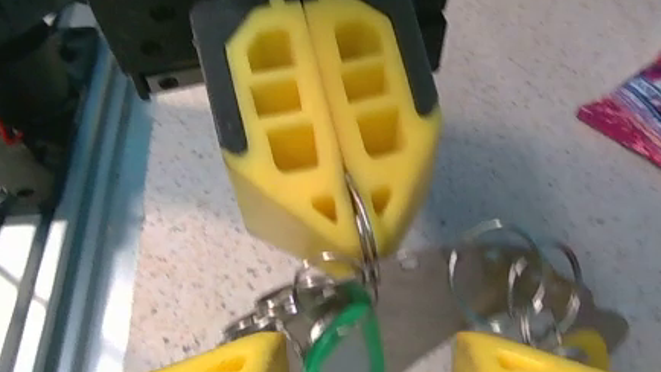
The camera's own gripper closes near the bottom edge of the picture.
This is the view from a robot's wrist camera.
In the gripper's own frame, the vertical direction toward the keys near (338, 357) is down.
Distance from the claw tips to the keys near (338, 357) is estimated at 31 mm.
